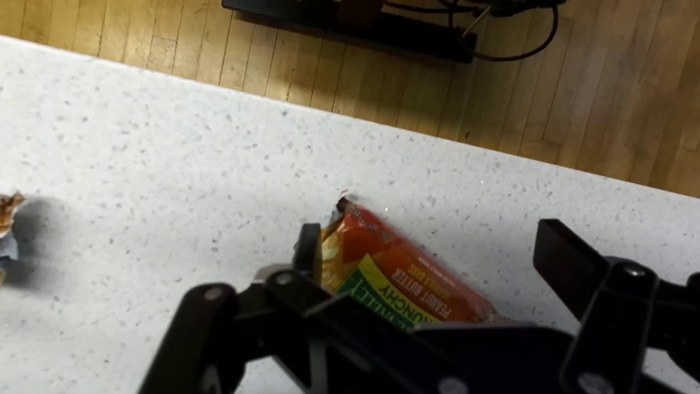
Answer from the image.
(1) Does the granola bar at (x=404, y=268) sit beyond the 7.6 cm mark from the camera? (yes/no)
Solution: Yes.
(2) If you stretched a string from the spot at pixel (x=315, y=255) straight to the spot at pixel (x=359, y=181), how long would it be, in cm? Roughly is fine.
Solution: 8 cm.
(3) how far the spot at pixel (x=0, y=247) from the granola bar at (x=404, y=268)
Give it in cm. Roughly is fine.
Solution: 17 cm.
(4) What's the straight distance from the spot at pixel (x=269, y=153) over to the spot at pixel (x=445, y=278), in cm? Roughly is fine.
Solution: 10 cm.
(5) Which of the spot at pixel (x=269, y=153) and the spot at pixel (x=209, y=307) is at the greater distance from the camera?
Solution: The spot at pixel (x=269, y=153).
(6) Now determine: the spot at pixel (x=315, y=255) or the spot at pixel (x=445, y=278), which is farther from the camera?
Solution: The spot at pixel (x=445, y=278).
